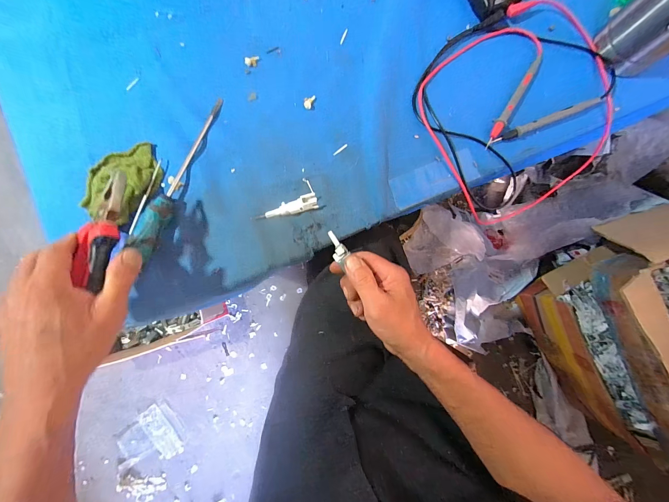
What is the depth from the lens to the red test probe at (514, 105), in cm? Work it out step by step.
Edge pixels: (537, 54), (500, 139)
True size parallel to the image plane ≈ 12.0 cm
Size in the image = √((537 − 500)² + (139 − 54)²) = 93 px
Focal length ≈ 280 px
Distance from the camera = focal length × true size ÷ size in the image = 280 × 12.0 ÷ 93 = 36.1 cm
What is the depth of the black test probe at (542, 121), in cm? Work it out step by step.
Edge pixels: (495, 140), (603, 100)
True size parallel to the image plane ≈ 14.5 cm
Size in the image = √((603 − 495)² + (140 − 100)²) = 115 px
Distance from the camera = focal length × true size ÷ size in the image = 280 × 14.5 ÷ 115 = 35.3 cm
